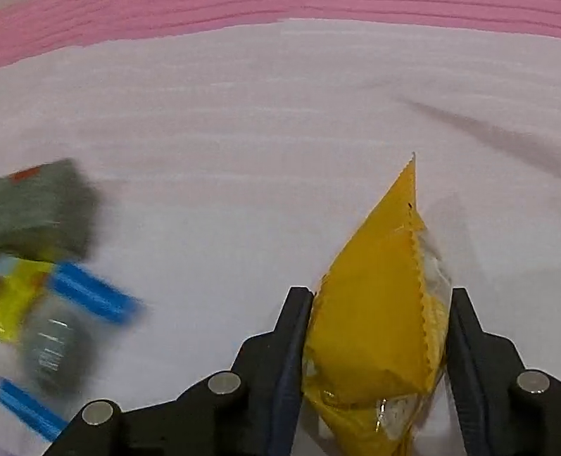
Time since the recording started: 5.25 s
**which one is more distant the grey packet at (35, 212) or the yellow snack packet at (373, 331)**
the grey packet

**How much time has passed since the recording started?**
5.25 s

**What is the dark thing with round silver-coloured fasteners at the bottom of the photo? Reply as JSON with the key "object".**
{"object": "gripper"}

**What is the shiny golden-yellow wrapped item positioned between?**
The two dark gripper fingers

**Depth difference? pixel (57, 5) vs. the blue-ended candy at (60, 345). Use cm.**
22.2 cm

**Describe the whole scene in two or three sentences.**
A shiny golden-yellow wrapped item sits between two dark gripper fingers over a whitish surface. Several blurry items lie at the left, including a greyish one, a yellow-green one and one with blue ends. A pink band runs along the top of the view.

